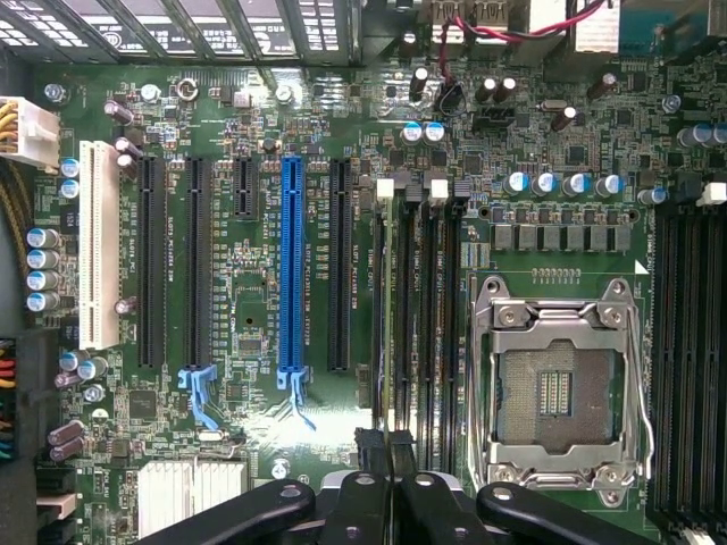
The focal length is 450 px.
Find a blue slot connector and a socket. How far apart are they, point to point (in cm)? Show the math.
Blue slot connector: at (291, 266), depth ≈ 19.1 cm
Socket: at (559, 392), depth ≈ 19.7 cm
Offset across the image ≈ 13.0 cm
Depth offset = 19.7 - 19.1 = 0.6 cm
Distance = √(offset across the image² + depth offset²) = √(13.0² + 0.6²) = 13.0 cm
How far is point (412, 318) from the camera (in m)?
0.196
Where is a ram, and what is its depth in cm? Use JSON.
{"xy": [387, 307], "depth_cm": 19.1}
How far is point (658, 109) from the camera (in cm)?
19.7
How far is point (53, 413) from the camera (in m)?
0.192
